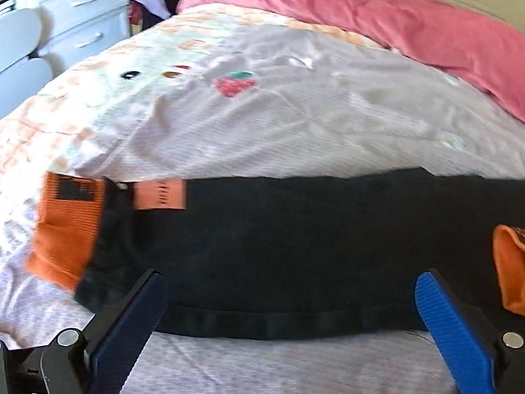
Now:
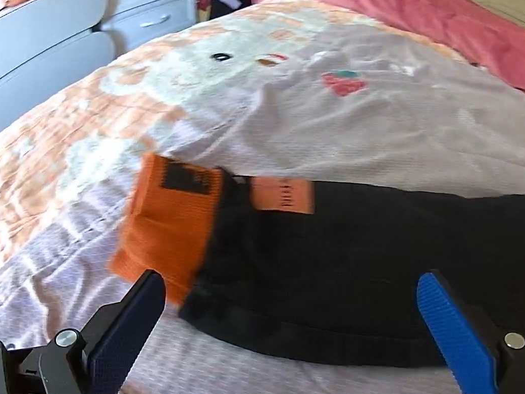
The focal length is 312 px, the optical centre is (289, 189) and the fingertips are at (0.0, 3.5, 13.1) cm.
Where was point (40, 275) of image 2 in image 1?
out of view
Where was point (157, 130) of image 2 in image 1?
[69, 151]
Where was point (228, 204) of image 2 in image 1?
[111, 207]
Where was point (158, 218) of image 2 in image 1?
[55, 224]
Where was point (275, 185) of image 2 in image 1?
[154, 187]
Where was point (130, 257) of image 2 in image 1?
[39, 258]
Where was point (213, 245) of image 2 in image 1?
[98, 241]
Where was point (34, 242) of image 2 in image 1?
out of view
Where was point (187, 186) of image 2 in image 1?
[76, 195]
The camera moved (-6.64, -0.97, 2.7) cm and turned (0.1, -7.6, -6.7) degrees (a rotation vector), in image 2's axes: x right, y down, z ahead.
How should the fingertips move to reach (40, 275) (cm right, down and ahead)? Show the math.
Same point in image 1: out of view, so can't triangulate
Depth by eye: about 15.0 cm
Right of the camera: about -16.4 cm
Down from the camera: about 5.6 cm
Offset = (right, down, depth) - fingertips = (-16.4, 5.6, 15.0) - (0.0, 3.5, 13.1) = (-16.4, 2.1, 1.9) cm
Would the fingertips close on that exact spot? no
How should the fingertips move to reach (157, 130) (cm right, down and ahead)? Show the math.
Same point in image 1: (69, 151)
Lens distortion: too large to triangulate
Depth by eye: about 26.5 cm
Right of the camera: about -12.2 cm
Down from the camera: about -5.5 cm
Offset = (right, down, depth) - fingertips = (-12.2, -5.5, 26.5) - (0.0, 3.5, 13.1) = (-12.2, -9.0, 13.4) cm
Would the fingertips close on that exact spot? no
